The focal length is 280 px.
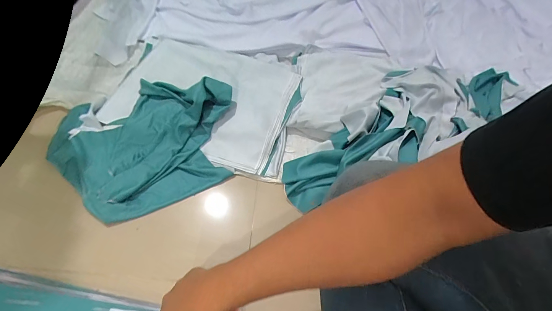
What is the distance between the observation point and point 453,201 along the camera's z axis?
0.267 meters

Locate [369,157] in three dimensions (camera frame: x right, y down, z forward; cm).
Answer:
(17.9, 0.5, 54.5)

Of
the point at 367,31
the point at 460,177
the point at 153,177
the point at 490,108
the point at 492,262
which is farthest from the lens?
the point at 367,31

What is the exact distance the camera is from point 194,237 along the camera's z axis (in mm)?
520

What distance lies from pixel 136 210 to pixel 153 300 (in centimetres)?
16.3

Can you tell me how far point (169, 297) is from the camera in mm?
369

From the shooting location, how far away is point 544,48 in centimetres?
75.8

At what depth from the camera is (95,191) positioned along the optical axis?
53.3 centimetres

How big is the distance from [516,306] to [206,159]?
51.9 centimetres

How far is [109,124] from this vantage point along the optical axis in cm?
61.7

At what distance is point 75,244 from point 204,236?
22.5 cm

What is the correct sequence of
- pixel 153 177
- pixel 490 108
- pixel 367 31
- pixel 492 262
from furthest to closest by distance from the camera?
pixel 367 31 > pixel 490 108 > pixel 153 177 > pixel 492 262

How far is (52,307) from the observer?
0.442 metres

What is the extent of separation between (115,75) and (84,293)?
1.685 ft

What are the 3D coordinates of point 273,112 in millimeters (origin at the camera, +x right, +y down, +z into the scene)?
(-6, -95, 636)

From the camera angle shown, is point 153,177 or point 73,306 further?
point 153,177

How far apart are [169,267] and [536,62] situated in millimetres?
976

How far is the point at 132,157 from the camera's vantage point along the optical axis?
0.585 metres

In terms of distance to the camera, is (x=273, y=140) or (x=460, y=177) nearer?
(x=460, y=177)

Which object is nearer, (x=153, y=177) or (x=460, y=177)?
(x=460, y=177)

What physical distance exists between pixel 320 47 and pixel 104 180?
23.98 inches

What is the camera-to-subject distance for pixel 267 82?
69.1 centimetres

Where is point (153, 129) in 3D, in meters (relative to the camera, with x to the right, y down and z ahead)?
(-0.259, -0.055, 0.600)
